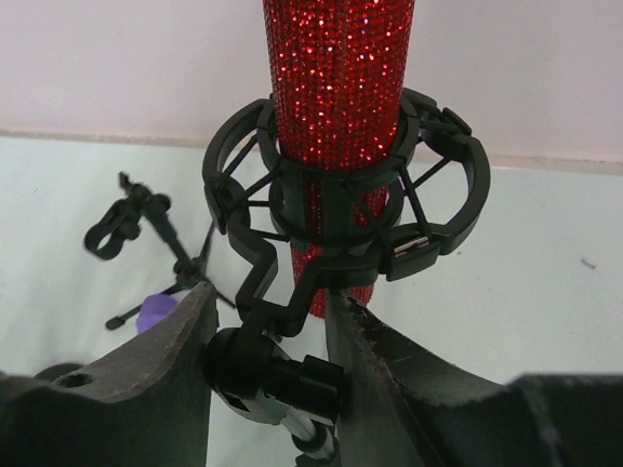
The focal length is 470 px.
Question: Next, the distance between the spot at pixel <7, 132> and the spot at pixel <227, 458>. (in centimeters)
Answer: Going straight from the spot at pixel <7, 132> to the spot at pixel <227, 458> covers 70.2 centimetres.

Question: Can you see whether the spot at pixel <334, 346> or the spot at pixel <608, 42> is farther from the camera?
Answer: Between the spot at pixel <334, 346> and the spot at pixel <608, 42>, the one lying at greater depth is the spot at pixel <608, 42>.

Question: Distance of the spot at pixel <601, 262> relative to the spot at pixel <587, 10>, in centimeters?
Answer: The actual distance between the spot at pixel <587, 10> and the spot at pixel <601, 262> is close to 25.8 centimetres.

Question: If you stretched a string from the spot at pixel <478, 257> straight to the spot at pixel <608, 42>, how long would it be, in centimeters?
Answer: A string stretched from the spot at pixel <478, 257> to the spot at pixel <608, 42> would measure 25.0 centimetres.

Question: Compute the depth of the spot at pixel <587, 10> in camera coordinates. (in centimeters)
Answer: Seen from the camera, the spot at pixel <587, 10> lies at a depth of 46.6 centimetres.

Question: Report the depth value at the spot at pixel <7, 132>. (in centimeters)
Answer: From where the picture was taken, the spot at pixel <7, 132> is about 79.0 centimetres away.

Question: Can you tell how far the spot at pixel <478, 257> is from the camera, in centimeters?
Answer: The distance between the lens and the spot at pixel <478, 257> is 54.8 centimetres.

Question: In terms of distance to the camera, which is greater: the spot at pixel <227, 458> or the spot at pixel <601, 262>?
Answer: Of the spot at pixel <227, 458> and the spot at pixel <601, 262>, the one farther from the camera is the spot at pixel <601, 262>.

